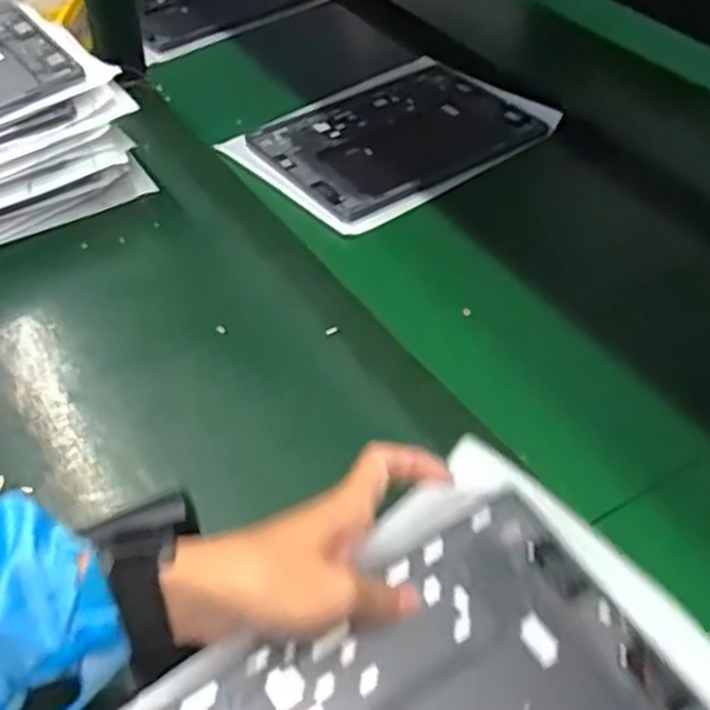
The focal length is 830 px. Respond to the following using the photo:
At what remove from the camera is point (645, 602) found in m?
0.46

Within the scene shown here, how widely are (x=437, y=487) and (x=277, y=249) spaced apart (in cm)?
29.9

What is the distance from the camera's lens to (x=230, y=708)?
1.247 feet

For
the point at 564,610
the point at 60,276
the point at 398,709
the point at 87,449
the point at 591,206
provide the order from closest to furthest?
the point at 398,709
the point at 564,610
the point at 87,449
the point at 60,276
the point at 591,206

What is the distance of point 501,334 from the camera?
2.124ft

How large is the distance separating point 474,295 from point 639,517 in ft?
0.73

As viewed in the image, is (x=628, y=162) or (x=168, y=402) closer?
(x=168, y=402)

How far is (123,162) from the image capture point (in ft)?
2.36

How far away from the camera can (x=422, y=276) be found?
0.69 meters

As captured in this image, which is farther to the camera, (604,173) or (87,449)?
(604,173)

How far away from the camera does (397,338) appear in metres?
0.63

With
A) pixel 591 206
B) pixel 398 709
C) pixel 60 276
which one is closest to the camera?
pixel 398 709

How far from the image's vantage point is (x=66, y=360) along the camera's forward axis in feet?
2.00

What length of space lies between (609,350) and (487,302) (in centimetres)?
9.9

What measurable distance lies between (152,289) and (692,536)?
1.428 ft

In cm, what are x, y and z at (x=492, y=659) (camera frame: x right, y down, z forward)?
(6.9, 15.6, 42.7)

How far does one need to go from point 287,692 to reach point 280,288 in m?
0.34

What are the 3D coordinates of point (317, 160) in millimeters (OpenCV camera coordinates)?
(-39, -186, 807)

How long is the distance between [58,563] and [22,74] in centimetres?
50.7

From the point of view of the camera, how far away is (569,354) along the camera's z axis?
0.63m

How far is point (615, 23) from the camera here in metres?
1.00

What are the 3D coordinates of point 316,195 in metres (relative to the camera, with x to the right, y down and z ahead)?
(-0.038, -0.144, 0.759)
